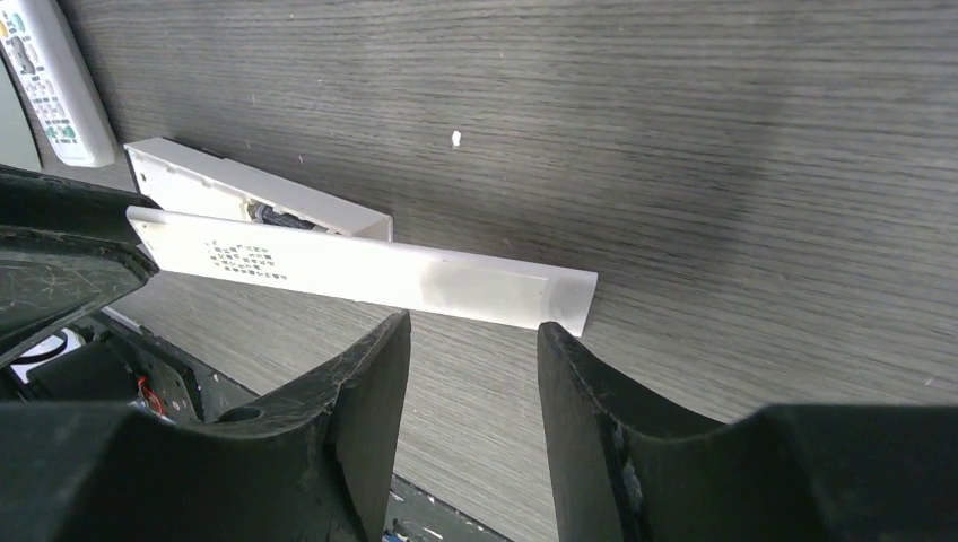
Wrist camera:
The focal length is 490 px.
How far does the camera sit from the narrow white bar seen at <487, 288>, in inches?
5.8 in
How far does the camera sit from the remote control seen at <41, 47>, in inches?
9.5 in
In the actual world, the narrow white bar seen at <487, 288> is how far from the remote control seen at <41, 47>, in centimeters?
26.6 cm
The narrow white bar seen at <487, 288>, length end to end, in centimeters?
14.6 cm
